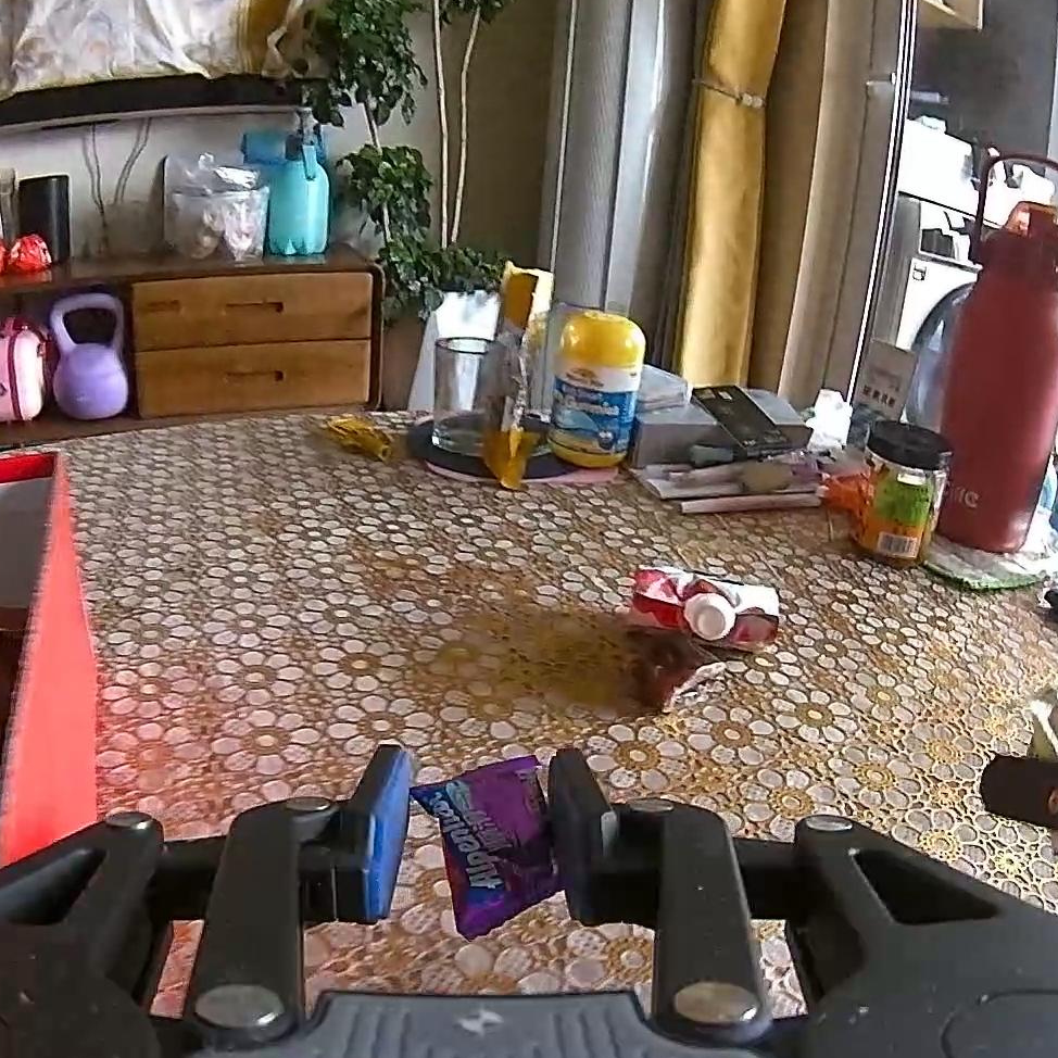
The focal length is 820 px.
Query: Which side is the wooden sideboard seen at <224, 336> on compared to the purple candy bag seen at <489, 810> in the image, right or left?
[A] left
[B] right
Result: A
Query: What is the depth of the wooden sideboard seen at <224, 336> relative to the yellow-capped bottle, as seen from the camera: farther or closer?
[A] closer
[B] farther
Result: B
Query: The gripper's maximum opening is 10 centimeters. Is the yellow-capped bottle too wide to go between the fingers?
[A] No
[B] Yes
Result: A
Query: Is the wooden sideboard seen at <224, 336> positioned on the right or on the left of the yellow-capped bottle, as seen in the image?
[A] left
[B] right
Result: A
